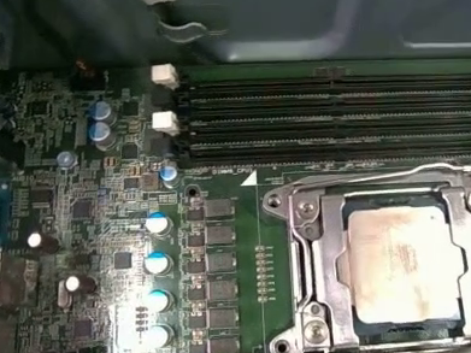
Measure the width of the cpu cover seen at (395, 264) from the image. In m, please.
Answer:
~0.045 metres
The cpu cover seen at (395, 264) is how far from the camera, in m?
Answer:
~0.181 metres
